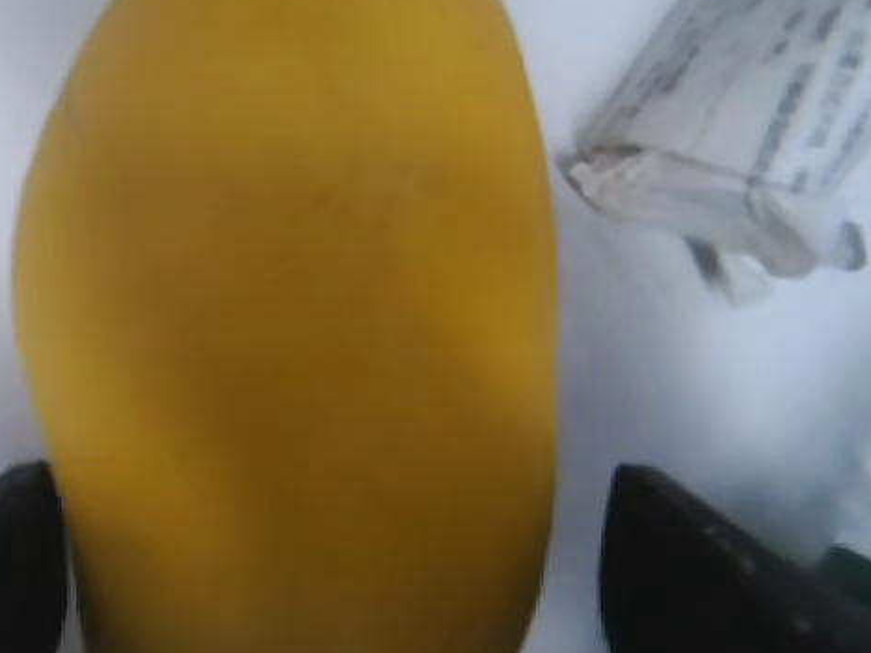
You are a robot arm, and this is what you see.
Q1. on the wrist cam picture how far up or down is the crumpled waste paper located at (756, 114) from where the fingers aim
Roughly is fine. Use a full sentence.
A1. In the wrist camera image, the vertical offset of the crumpled waste paper located at (756, 114) from the gripper's pointing line is 5 cm up.

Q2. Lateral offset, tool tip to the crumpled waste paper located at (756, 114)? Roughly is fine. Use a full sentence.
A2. The off-center distance of the crumpled waste paper located at (756, 114) from the gripper centerline is 5 cm right.

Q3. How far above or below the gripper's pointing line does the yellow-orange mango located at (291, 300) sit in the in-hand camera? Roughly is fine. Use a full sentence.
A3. In the eye-in-hand camera, the up/down gap between the gripper's aim and the yellow-orange mango located at (291, 300) is 4 cm up.

